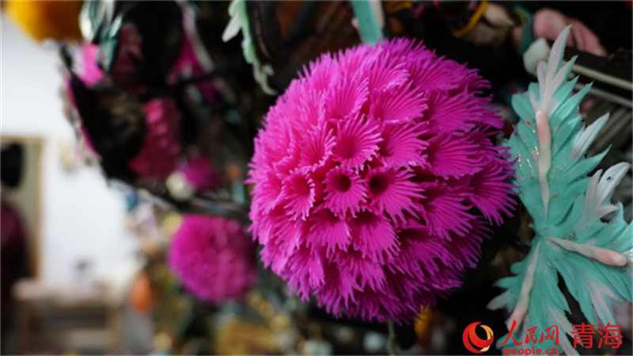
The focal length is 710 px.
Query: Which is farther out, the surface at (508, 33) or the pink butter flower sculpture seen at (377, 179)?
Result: The surface at (508, 33)
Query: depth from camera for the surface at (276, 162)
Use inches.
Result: 12.1 inches
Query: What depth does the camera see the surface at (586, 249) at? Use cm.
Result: 28.1 centimeters
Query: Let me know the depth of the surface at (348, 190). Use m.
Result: 0.289 meters
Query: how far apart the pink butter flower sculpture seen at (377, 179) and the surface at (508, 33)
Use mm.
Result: 135 millimeters
